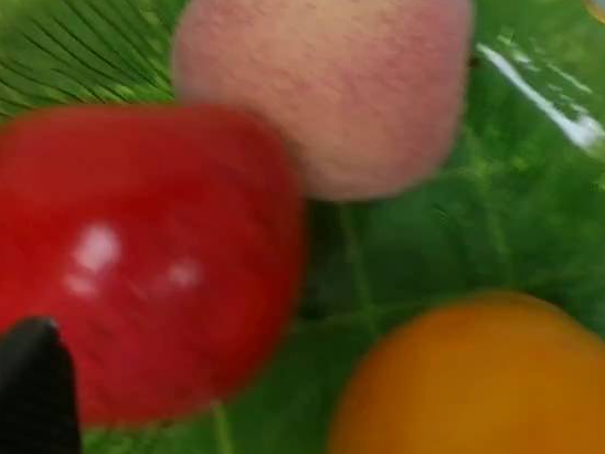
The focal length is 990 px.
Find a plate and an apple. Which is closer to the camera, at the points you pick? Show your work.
Plate: at (582, 173), depth ~ 30.9 cm
Apple: at (119, 259), depth ~ 19.1 cm
Depths: 19.1 < 30.9
Closer to the camera: apple
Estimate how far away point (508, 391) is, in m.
0.207
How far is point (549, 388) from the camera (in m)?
0.208
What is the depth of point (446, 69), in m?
0.242
